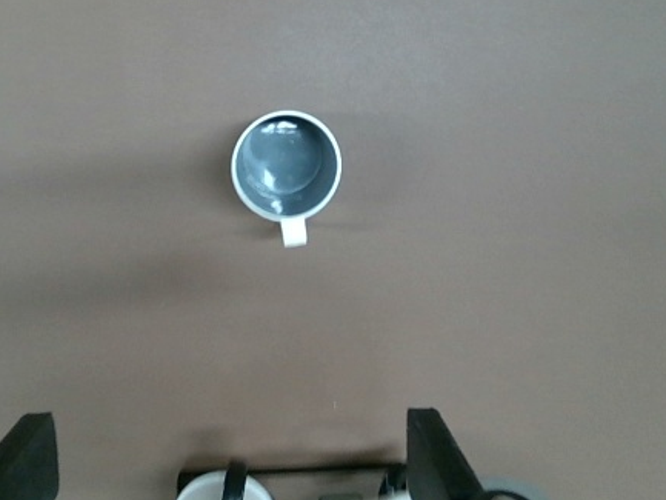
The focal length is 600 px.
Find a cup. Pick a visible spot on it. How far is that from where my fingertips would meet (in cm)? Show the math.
Where the fingertips would meet: pixel (232, 420), depth ≈ 16.4 cm
Cup: pixel (286, 163), depth ≈ 53.4 cm
Ahead = object depth - fingertip depth = 53.4 - 16.4 = 37.0 cm
Right of the fingertips ≈ 2.4 cm
Down from the fingertips ≈ -9.6 cm
Total distance = sqrt(ahead^2 + right^2 + down^2) = sqrt(37.0^2 + 2.4^2 + (-9.6)^2) = 38.3 cm
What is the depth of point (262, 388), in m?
0.59
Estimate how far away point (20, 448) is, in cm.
13.0
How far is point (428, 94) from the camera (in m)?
0.54
